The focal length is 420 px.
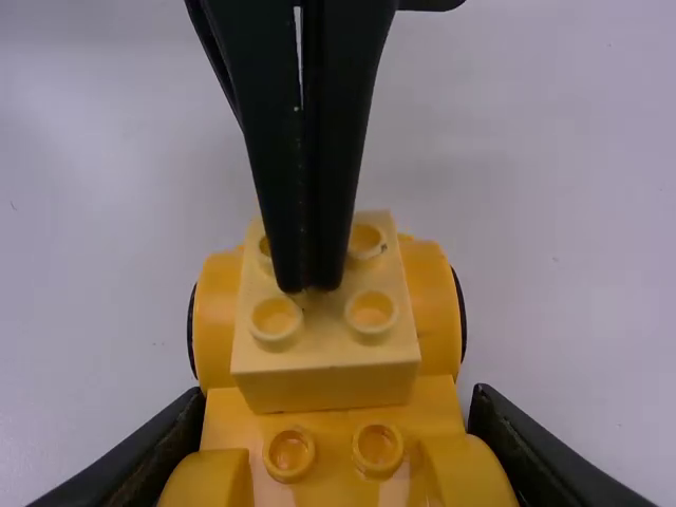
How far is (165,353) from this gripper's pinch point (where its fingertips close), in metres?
0.052

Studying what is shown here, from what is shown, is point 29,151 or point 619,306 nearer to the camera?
point 619,306

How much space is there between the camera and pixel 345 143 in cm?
6.2

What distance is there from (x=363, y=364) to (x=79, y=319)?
94 mm

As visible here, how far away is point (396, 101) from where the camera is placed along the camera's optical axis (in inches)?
7.31

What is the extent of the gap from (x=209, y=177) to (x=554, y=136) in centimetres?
13.9

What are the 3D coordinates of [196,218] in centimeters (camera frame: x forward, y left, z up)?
(14.3, 4.9, 1.4)

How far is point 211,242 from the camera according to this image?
0.137m

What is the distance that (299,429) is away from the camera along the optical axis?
3.03 inches

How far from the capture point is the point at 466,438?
7.6cm

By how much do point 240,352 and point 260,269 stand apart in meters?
0.017

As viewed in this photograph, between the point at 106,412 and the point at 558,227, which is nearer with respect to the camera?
the point at 106,412

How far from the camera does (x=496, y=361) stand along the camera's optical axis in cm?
11.0

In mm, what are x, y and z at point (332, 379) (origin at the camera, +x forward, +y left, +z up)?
(73, 1, -21)

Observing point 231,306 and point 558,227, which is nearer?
point 231,306

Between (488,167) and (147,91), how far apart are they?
0.522 feet

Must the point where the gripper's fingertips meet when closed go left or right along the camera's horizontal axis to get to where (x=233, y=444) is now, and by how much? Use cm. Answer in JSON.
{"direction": "left", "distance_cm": 2.1}

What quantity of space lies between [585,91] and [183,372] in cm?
20.5

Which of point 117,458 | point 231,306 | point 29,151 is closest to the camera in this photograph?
point 117,458

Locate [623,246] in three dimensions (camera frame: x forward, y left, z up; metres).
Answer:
(0.133, -0.092, 0.004)

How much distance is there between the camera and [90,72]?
0.207 m

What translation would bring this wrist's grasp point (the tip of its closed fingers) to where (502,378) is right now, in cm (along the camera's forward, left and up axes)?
(1.2, -4.2, 0.4)

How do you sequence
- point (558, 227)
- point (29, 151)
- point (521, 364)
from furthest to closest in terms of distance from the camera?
point (29, 151) > point (558, 227) > point (521, 364)

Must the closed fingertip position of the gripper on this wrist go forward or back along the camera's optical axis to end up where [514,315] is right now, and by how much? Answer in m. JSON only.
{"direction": "forward", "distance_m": 0.023}

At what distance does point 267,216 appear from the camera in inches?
2.57

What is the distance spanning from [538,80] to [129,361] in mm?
206

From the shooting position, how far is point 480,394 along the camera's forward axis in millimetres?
87
